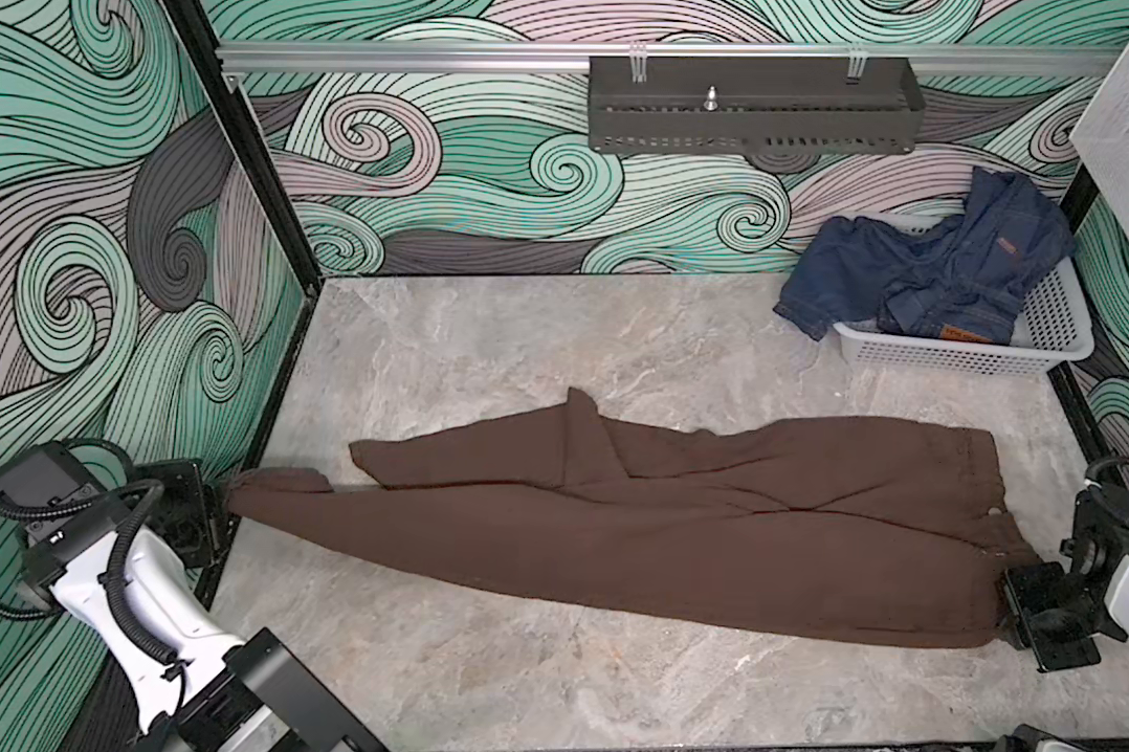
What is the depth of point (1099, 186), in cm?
96.7
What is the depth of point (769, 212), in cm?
121.4
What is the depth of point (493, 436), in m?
1.056
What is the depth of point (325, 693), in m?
0.432
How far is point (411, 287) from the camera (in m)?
1.240
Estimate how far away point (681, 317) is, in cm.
120.0
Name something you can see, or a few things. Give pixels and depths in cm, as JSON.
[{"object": "white plastic laundry basket", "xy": [1056, 325], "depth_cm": 110.5}, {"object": "navy blue trousers", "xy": [963, 277], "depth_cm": 116.1}]
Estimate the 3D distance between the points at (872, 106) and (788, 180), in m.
0.211
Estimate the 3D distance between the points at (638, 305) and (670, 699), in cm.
59.9
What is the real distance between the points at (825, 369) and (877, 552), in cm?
30.1
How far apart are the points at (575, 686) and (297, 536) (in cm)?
34.6
